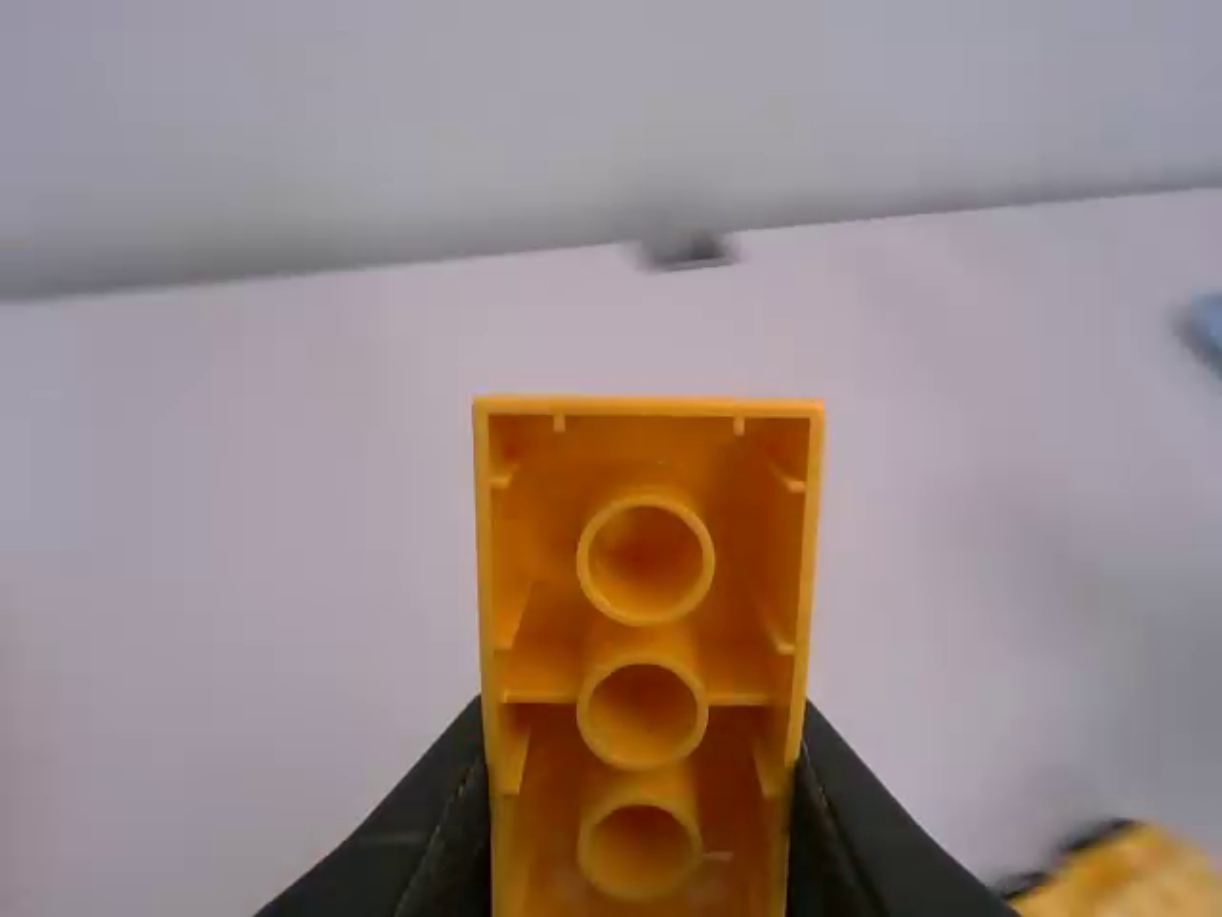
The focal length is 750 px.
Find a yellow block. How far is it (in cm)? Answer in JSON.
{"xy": [642, 451], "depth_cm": 7.7}
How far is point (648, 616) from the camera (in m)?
0.07
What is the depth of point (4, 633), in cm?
25.2
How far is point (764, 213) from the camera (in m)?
0.52
